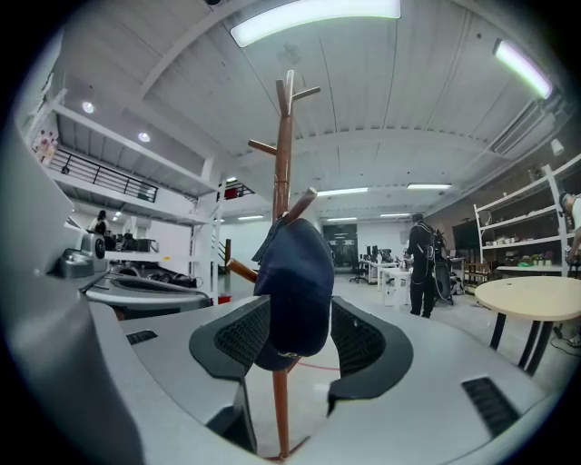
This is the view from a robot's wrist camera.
What depth does the camera see the surface at (190, 142) at? [m] No need to be exact.
1.5

I'd like the distance from the camera to the surface at (232, 206). [m] No need to be exact.
4.5

Give the 3D distance separating the surface at (232, 206) and the surface at (323, 205). [m] No need to be exact.
3.2

If I'm looking through this camera, how far away is the surface at (323, 205)? [m] No need to be exact.
4.7

What's the camera's distance to the surface at (297, 192)? [m] No need to be exact.
4.1

